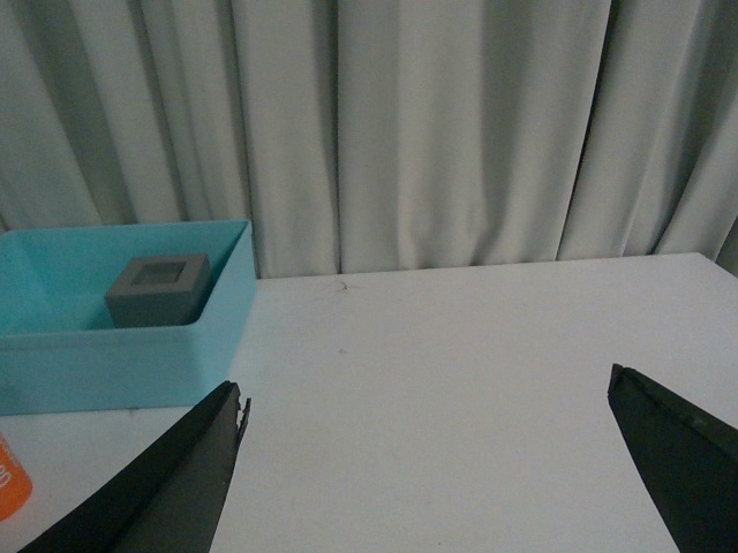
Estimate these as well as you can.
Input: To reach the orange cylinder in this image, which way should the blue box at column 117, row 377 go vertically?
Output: down
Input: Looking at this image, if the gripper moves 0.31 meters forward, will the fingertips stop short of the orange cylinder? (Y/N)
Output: N
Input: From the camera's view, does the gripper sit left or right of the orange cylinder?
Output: right
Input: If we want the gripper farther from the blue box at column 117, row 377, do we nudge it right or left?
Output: right
